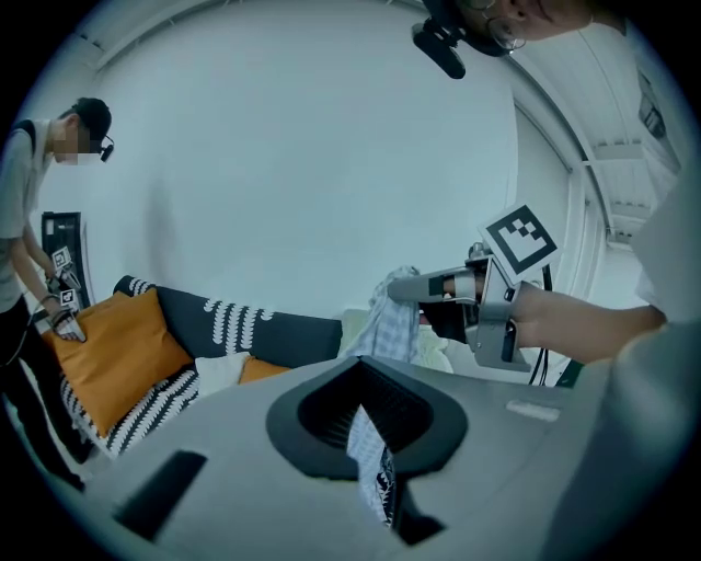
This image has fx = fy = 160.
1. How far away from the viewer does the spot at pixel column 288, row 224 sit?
From the viewpoint of this photo, the spot at pixel column 288, row 224 is 22.9 in away.
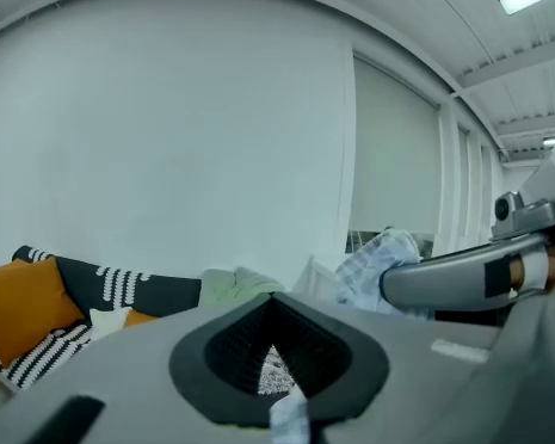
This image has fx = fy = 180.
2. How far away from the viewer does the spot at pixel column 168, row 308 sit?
From the viewpoint of this photo, the spot at pixel column 168, row 308 is 30.4 in away.
